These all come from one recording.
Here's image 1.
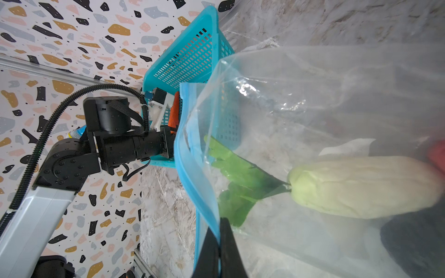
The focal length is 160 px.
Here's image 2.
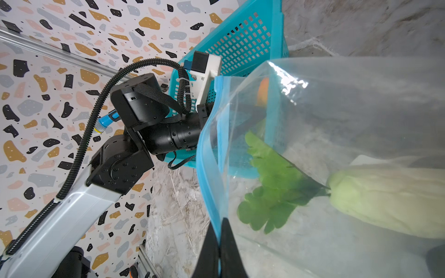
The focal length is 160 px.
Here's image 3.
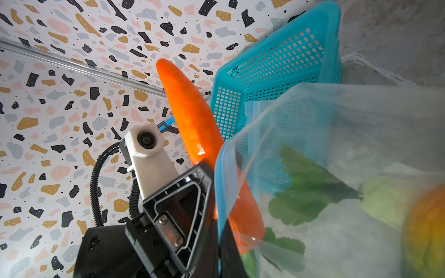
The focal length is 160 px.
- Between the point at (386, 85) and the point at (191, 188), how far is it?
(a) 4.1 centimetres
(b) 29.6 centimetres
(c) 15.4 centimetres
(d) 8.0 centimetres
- b
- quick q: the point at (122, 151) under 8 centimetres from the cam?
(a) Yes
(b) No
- b
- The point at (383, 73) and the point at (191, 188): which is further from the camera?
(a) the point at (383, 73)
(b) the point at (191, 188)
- a
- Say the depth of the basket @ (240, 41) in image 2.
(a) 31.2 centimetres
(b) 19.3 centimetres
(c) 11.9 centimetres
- a
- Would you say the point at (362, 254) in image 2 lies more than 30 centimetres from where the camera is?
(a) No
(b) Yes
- a
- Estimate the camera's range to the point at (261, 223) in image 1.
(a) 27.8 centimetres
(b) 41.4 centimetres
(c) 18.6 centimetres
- a
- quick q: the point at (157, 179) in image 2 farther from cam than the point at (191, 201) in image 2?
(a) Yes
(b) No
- a
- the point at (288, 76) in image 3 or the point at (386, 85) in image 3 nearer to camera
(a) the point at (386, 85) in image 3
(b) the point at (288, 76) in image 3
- a
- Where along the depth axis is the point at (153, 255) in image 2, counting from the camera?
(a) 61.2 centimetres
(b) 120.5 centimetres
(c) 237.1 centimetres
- a
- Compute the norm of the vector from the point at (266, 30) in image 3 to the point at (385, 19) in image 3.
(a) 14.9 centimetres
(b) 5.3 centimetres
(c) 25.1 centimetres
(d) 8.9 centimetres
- c
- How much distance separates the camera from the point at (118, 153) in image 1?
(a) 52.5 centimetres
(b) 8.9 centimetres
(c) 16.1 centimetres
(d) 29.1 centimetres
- d
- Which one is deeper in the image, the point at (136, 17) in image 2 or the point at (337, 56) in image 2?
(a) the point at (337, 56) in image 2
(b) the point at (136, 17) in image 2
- b
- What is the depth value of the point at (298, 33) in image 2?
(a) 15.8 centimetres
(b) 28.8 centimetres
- b
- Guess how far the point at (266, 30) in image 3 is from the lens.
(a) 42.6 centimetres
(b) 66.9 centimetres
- a
